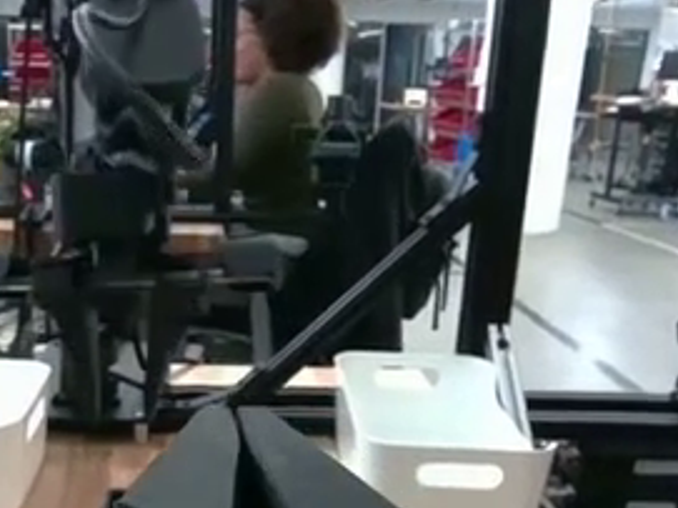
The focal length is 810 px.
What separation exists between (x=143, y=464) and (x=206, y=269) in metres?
0.270

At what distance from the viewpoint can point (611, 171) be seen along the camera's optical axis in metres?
5.472

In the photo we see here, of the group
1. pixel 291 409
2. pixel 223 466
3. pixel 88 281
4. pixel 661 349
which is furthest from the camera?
pixel 661 349

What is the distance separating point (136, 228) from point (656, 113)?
542.4 centimetres

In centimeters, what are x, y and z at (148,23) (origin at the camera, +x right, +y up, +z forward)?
(-11.0, 13.2, 46.2)

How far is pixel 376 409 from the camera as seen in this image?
0.737m

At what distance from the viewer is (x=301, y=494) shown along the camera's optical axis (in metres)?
0.078

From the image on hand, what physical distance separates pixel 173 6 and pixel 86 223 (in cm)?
13.6

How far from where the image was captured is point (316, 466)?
84 mm

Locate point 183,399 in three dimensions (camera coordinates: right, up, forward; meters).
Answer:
(-0.150, -0.140, 0.763)

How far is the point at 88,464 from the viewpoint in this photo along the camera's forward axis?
2.151 feet

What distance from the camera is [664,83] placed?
17.848 feet

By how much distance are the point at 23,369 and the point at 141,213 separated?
0.823 feet

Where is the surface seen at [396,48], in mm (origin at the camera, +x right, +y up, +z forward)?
(283, 1129, 4722)

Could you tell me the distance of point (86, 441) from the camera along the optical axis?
0.698 m

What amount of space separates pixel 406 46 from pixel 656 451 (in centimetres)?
413.1

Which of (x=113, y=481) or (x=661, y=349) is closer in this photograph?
(x=113, y=481)

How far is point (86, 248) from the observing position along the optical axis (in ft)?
1.535

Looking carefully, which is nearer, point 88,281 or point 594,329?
point 88,281

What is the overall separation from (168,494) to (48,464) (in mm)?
636

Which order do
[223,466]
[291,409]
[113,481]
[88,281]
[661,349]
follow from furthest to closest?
[661,349] → [291,409] → [113,481] → [88,281] → [223,466]

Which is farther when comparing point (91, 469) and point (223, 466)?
point (91, 469)

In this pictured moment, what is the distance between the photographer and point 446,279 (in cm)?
79.3
